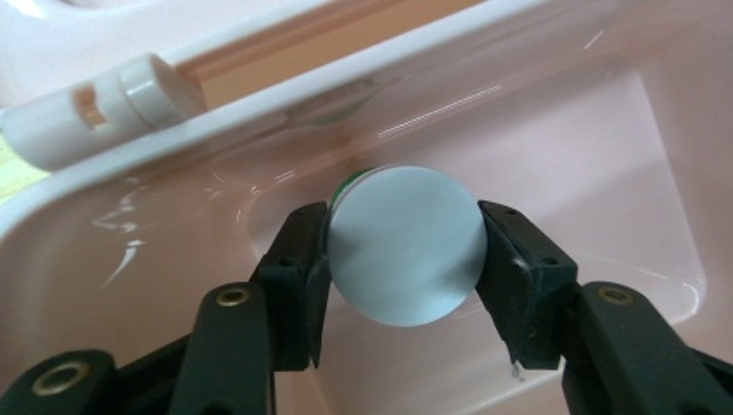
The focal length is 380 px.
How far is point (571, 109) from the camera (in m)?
0.18
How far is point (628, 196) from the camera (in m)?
0.19
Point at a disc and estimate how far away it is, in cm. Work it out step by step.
Position in the image: (403, 248)
Edges: (407, 166), (407, 325)
Apparent size = 325 - 166 = 159 px
True size ≈ 3.6 cm
Distance = focal length · true size / apparent size = 380 · 3.6 / 159 = 8.6 cm
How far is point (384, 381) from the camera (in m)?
0.19
